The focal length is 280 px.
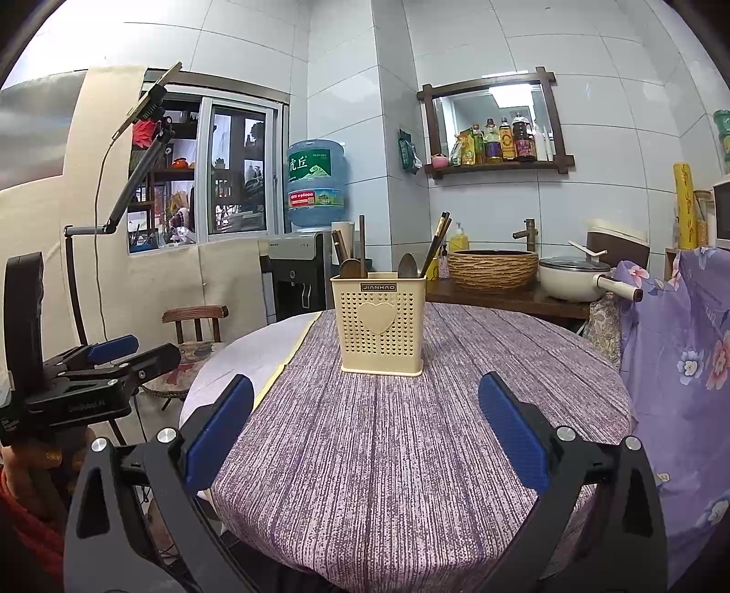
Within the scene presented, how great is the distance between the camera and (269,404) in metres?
0.353

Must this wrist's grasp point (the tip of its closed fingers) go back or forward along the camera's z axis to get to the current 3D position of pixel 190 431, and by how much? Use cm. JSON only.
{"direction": "back", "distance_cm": 6.1}

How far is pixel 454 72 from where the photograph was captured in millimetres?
1137

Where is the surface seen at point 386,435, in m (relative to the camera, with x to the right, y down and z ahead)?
(0.024, 0.157, 0.287)

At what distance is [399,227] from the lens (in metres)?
1.213

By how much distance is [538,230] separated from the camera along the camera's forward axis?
3.638 feet

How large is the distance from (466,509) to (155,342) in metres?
1.085

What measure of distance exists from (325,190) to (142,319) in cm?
88.9

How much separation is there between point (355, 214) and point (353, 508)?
1200 millimetres

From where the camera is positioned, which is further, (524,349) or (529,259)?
(529,259)

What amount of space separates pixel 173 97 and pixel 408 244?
1319 millimetres

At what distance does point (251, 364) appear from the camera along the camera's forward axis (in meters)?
0.479

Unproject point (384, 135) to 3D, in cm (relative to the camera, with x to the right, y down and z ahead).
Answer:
(8.6, -69.3, 107.5)

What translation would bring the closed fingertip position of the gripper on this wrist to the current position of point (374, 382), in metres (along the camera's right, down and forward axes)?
(0.014, 0.095, 0.281)

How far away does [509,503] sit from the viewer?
0.165 meters

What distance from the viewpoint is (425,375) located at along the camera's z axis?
0.420 metres

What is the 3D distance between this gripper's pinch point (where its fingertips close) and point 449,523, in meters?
0.161

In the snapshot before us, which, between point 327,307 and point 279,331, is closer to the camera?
point 279,331

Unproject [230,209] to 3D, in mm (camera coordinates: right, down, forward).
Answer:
(-624, -399, 1158)

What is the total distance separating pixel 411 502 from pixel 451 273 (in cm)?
95.2

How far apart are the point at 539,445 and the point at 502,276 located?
0.944 metres

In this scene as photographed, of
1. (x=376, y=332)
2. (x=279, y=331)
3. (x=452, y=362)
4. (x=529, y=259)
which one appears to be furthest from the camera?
(x=529, y=259)

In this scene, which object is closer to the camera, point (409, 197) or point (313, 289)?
point (313, 289)

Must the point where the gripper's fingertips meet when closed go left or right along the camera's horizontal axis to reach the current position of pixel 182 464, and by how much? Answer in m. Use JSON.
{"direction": "left", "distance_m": 0.054}

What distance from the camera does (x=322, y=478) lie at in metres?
0.223

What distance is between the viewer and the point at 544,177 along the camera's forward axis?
1033 millimetres

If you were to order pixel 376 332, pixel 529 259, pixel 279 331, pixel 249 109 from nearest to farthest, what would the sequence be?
pixel 376 332 → pixel 279 331 → pixel 529 259 → pixel 249 109
